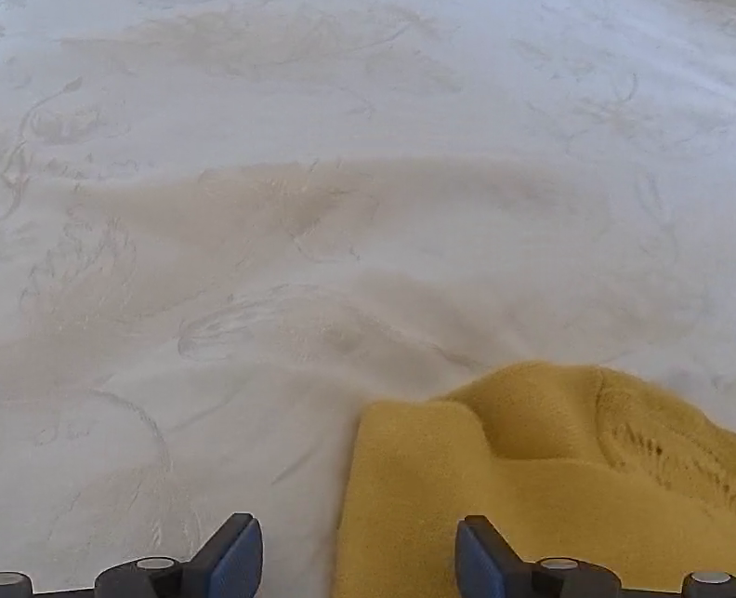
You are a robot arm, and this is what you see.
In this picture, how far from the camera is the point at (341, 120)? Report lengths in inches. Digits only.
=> 14.7
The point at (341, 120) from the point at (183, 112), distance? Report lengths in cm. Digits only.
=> 8.6
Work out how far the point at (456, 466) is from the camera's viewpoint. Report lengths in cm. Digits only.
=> 17.4
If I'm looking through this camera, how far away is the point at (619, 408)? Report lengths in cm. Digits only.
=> 21.8
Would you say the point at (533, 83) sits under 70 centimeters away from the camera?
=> Yes
